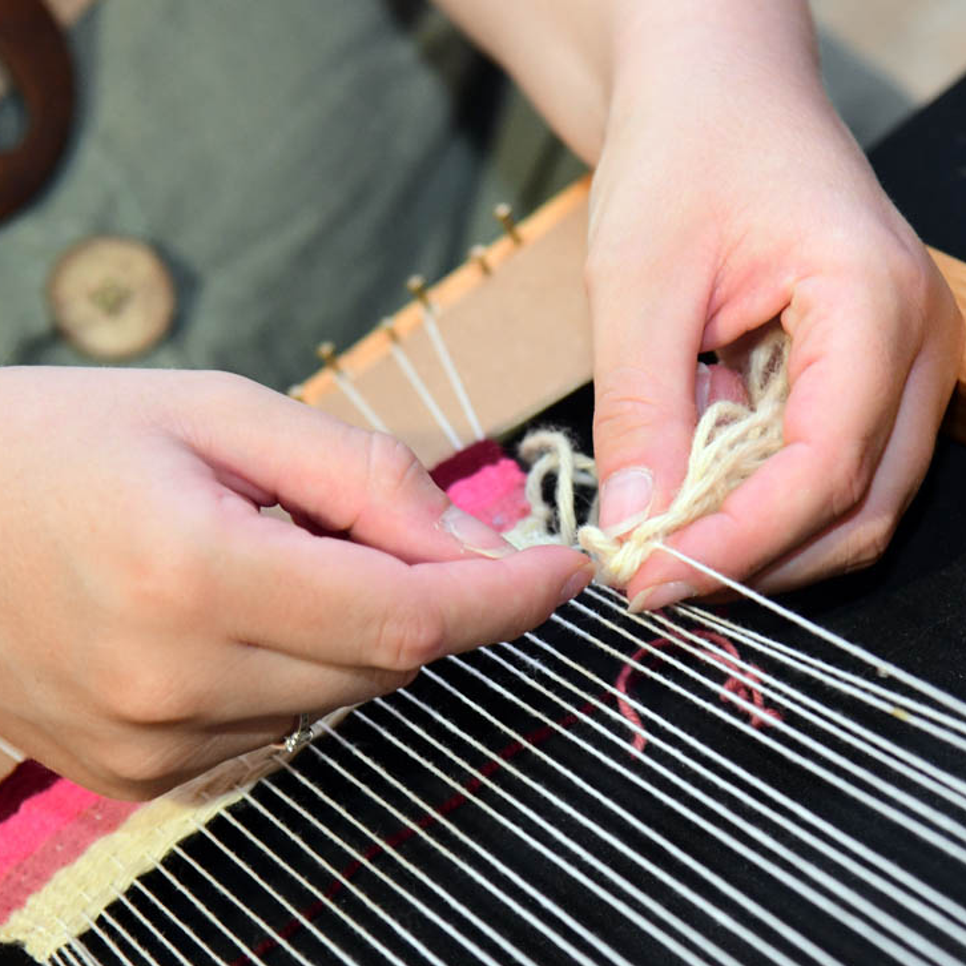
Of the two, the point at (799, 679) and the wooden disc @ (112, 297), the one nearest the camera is the point at (799, 679).
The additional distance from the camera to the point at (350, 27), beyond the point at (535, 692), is 5 inches.
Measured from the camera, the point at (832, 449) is 10 inches away.
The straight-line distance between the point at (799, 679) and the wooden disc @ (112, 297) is 8 inches.
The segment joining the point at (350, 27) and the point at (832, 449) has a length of 9 inches.
